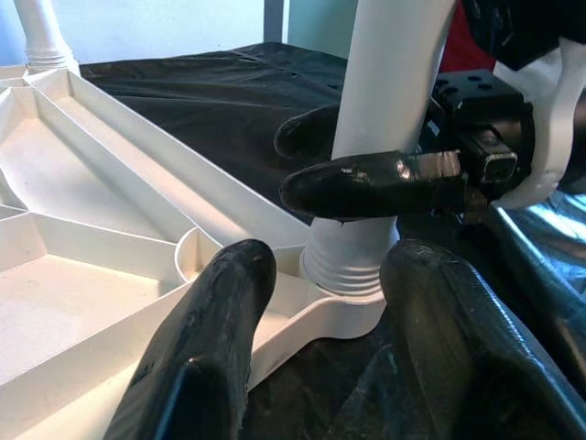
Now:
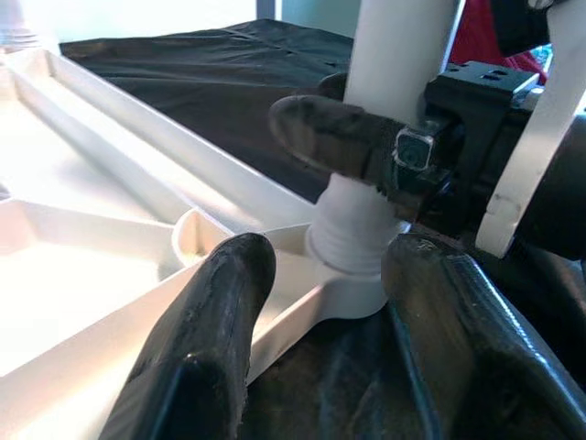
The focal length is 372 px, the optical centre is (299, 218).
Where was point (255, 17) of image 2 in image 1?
[262, 40]
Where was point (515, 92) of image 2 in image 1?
moved
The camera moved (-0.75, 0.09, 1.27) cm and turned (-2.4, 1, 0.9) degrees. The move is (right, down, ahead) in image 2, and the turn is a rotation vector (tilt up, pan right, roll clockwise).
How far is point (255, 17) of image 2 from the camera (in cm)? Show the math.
Same point in image 1: (262, 40)
Lens distortion: small
Without the rotation = (262, 40) rotated by (2.4, -1, -0.9) degrees = (252, 21)
Shift in y = 21 - 17 = 4 px, too small to triangulate
Depth ~ 84.0 cm
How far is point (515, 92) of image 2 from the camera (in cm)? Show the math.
Same point in image 1: it moved, so can't triangulate
Depth ~ 11.1 cm
